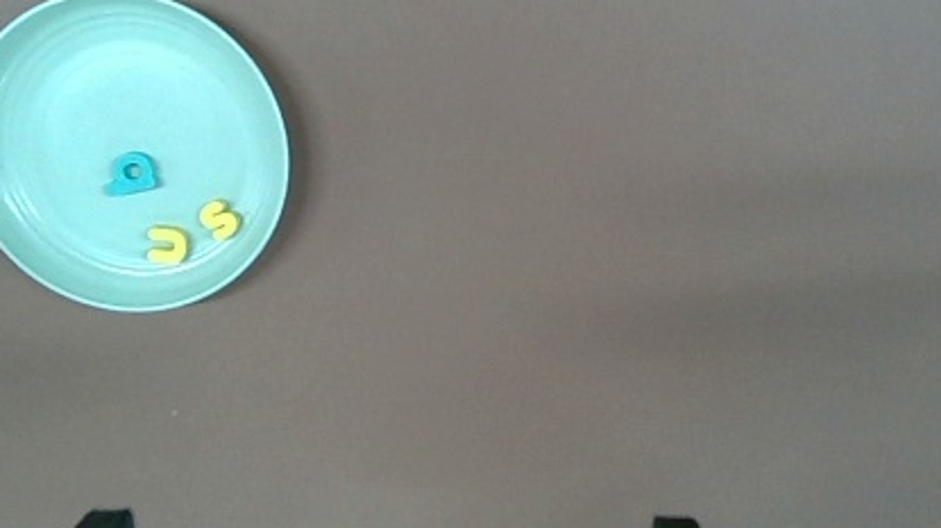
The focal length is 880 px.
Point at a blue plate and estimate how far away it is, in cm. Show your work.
Pixel: (119, 116)
Endpoints: (3, 30), (243, 270)
Size in the image = √((243 − 3)² + (270 − 30)²) = 339 px
True size ≈ 19.9 cm
Depth = focal length × true size ÷ size in the image = 880 × 19.9 ÷ 339 = 51.7 cm
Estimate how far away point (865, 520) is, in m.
0.64
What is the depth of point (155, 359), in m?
0.59
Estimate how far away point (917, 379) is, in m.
0.61
